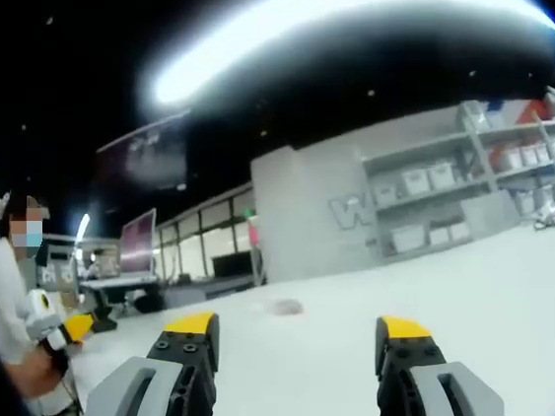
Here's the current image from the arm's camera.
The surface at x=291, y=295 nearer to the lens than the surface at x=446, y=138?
Yep
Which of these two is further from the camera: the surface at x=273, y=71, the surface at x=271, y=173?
The surface at x=271, y=173
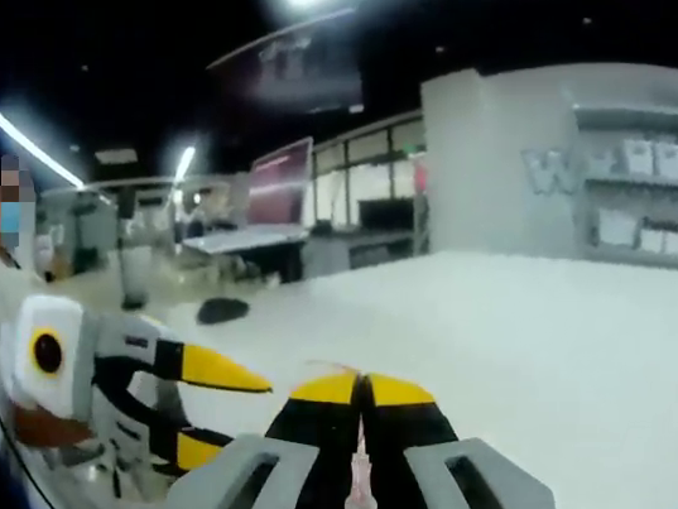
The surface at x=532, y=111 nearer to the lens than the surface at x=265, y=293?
Nope
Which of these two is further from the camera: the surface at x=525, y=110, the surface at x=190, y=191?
The surface at x=190, y=191
